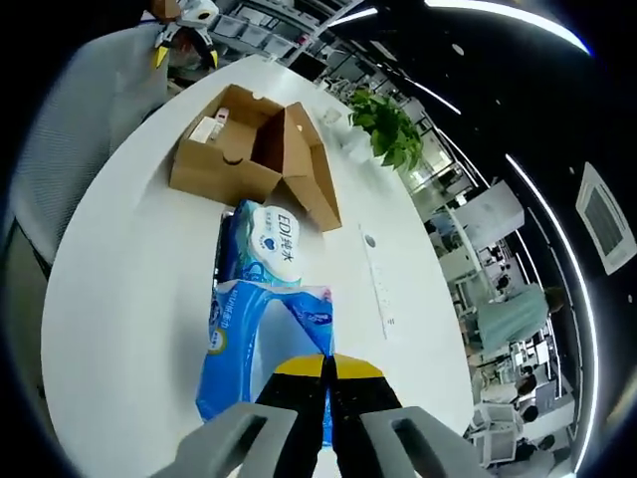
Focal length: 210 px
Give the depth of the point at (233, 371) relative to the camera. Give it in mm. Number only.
97
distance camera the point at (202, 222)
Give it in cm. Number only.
25.2
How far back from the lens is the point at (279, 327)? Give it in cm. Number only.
13.0
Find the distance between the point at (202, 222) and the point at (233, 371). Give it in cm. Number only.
22.7
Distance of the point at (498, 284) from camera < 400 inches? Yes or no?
yes
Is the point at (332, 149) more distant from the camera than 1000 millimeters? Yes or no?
no
